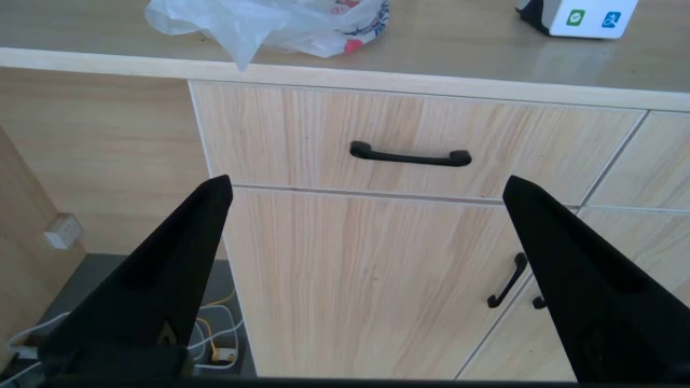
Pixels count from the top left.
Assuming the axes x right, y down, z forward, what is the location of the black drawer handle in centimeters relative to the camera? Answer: (11.9, -4.4, 36.8)
